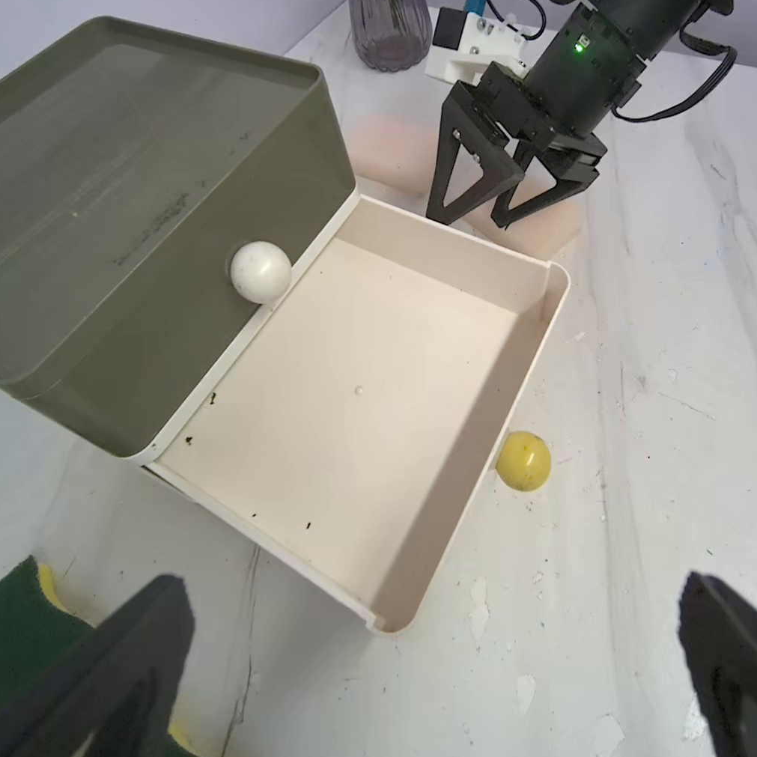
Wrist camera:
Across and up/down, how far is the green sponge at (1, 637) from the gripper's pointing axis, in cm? left 27.9, down 22.8
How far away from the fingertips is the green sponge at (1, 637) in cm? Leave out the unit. 38.6
